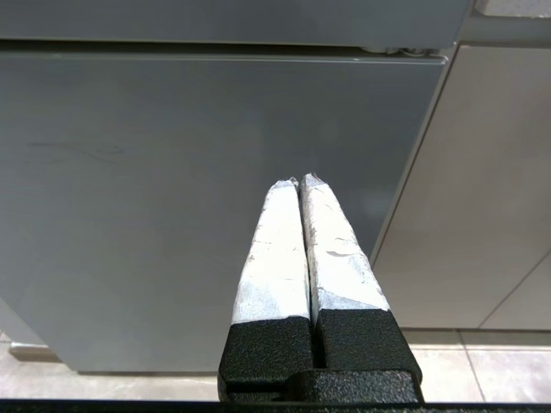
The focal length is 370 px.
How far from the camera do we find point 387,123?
0.39 m

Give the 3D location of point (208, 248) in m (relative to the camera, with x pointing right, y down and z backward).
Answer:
(-0.096, 0.059, -0.529)

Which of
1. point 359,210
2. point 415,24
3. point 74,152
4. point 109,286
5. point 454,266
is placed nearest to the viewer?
point 415,24

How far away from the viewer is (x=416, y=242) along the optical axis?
67.1 centimetres

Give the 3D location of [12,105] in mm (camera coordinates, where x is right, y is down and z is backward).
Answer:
(-258, -100, -358)

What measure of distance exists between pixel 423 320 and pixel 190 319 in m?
0.55

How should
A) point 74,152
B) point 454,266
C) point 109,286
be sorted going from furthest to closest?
point 454,266 → point 109,286 → point 74,152

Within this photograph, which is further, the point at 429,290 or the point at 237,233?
the point at 429,290

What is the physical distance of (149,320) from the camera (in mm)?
691

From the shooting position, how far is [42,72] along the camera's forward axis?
33.5 cm

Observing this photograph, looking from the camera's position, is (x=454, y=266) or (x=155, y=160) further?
(x=454, y=266)

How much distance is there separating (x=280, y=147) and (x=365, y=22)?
0.15 metres

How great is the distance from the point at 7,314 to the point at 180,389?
42.7 cm

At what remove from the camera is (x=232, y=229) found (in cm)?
50.1

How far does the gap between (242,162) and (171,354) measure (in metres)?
0.58

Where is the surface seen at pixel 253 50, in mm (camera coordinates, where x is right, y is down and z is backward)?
(-19, -139, -334)

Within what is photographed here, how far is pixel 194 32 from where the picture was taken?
0.32 m

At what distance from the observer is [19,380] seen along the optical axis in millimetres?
914

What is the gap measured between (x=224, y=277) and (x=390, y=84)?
1.225 ft

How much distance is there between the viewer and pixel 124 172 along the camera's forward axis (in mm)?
425

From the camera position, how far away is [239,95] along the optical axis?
1.179 ft

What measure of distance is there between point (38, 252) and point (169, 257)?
0.631 feet

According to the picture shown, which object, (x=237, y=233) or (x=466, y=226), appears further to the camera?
(x=466, y=226)
